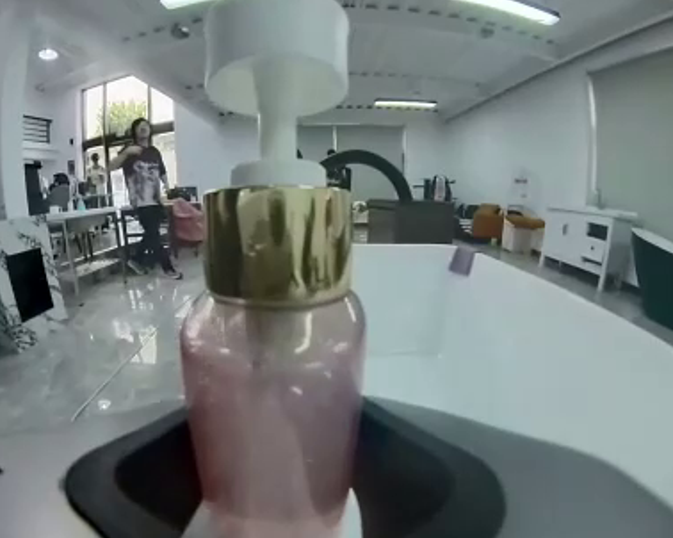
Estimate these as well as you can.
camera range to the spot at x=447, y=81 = 4227mm
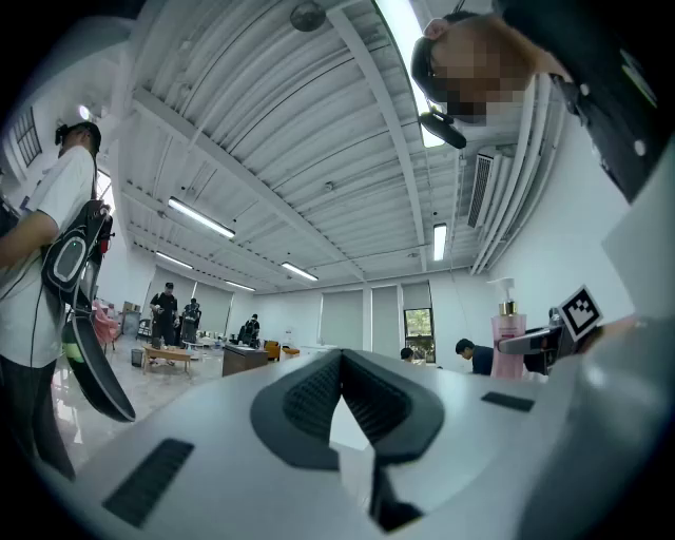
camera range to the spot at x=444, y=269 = 3536mm
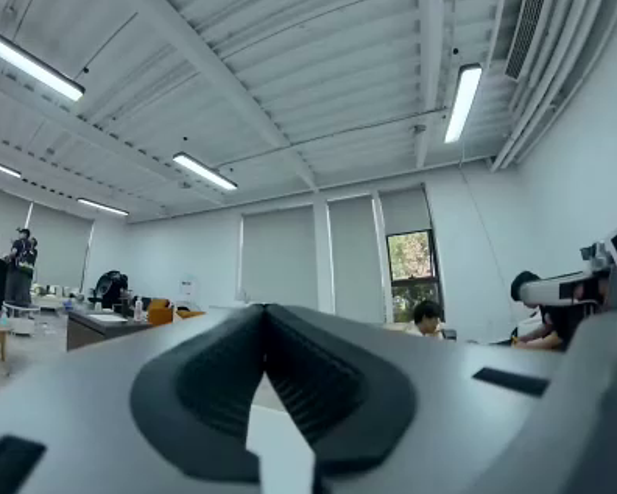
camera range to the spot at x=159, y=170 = 2923mm
